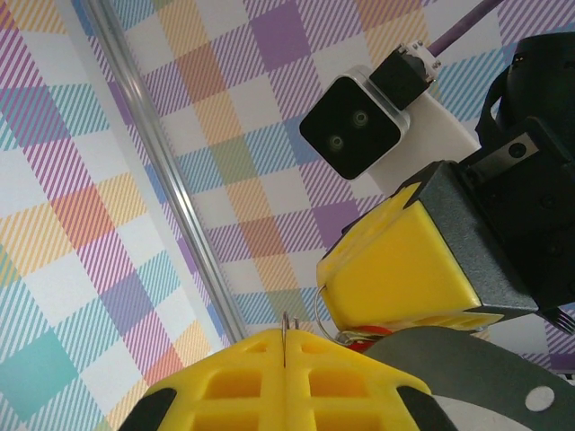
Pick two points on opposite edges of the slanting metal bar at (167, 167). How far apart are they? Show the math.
Physical size ≈ 4.6 cm
Edges: (157, 172), (177, 163)
Size in pixels = √((177 − 157)² + (172 − 163)²) = 22 px
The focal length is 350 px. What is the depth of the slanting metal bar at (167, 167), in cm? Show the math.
Depth = focal length × physical size / size in pixels = 350 × 4.6 / 22 = 73.2 cm
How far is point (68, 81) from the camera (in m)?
0.618
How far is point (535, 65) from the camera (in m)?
0.178
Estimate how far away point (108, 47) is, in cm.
68.7
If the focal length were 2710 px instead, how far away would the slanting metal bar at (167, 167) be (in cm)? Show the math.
Depth = focal length × physical size / size in pixels = 2710 × 4.6 / 22 = 566.6 cm
